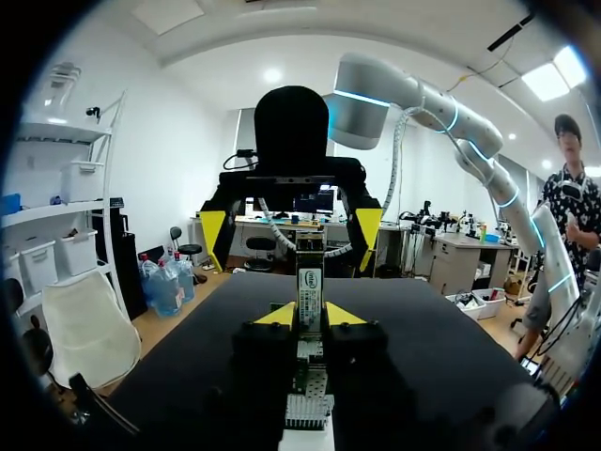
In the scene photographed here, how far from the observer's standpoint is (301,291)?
0.334 ft

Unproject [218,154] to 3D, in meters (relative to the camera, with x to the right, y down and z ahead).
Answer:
(-1.568, -1.292, 2.966)

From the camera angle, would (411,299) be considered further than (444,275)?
No

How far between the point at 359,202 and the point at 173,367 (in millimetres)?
348

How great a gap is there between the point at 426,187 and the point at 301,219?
2067 mm

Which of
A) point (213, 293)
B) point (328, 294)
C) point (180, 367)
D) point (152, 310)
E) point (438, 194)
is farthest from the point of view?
point (438, 194)

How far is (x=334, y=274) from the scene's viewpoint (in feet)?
7.829

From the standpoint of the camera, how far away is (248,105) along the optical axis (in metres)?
2.740

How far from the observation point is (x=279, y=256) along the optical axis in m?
2.877

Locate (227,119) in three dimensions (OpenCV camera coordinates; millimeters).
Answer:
(-1479, -1986, 2953)

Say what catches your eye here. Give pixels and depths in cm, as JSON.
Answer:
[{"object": "module", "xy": [311, 282], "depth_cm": 10.2}]

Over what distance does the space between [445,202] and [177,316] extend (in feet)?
12.708

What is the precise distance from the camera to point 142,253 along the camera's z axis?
5.178 ft

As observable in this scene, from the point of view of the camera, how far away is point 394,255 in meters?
2.687

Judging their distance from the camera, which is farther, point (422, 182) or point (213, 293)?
point (422, 182)

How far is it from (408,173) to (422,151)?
47.9 cm

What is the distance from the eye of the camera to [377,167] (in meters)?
2.855

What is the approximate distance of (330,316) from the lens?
3.56 inches
